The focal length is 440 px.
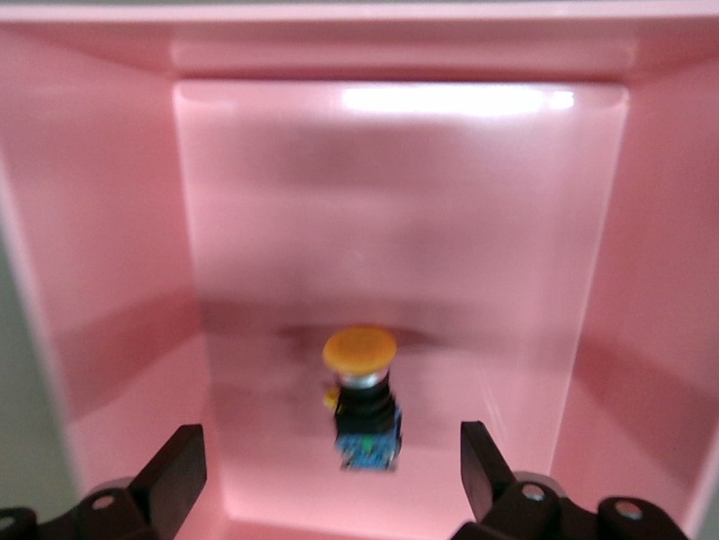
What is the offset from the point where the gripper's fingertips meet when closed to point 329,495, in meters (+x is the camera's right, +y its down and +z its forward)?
(-0.011, 0.093, 0.131)

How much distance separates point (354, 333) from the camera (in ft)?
0.797

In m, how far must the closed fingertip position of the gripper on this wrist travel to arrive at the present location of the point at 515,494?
0.077

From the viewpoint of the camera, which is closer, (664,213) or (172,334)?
(664,213)

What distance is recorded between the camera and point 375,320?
0.245m

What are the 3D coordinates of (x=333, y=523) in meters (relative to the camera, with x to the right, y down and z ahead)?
(-0.020, 0.177, 0.303)

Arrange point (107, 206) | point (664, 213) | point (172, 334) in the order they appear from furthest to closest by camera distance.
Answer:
1. point (172, 334)
2. point (107, 206)
3. point (664, 213)

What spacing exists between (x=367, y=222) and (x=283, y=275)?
0.057 meters

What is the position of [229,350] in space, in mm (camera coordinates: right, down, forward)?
(-81, 48, 265)

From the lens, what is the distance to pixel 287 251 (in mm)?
238

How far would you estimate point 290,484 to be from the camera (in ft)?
0.968

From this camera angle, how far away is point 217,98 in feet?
0.705

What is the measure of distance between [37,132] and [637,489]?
0.919 feet

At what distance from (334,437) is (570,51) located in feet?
0.787

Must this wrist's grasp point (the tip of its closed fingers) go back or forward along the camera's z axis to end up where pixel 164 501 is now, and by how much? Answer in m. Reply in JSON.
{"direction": "back", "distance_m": 0.045}

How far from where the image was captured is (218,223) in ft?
0.778

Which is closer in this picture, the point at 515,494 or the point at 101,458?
the point at 515,494

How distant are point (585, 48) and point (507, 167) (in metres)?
0.064

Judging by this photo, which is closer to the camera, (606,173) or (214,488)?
(606,173)

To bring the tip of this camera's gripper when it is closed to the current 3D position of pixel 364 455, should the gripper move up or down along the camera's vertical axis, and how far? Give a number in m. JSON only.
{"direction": "down", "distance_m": 0.041}

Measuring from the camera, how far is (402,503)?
0.289 meters

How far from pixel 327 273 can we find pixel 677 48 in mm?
175

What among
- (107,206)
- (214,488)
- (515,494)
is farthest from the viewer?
(214,488)

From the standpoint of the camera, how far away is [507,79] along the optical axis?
0.197m

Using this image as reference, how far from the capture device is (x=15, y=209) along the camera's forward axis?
15.6cm

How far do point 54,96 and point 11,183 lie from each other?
38 millimetres

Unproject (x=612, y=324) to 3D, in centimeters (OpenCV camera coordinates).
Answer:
(11.7, 2.5, 20.2)
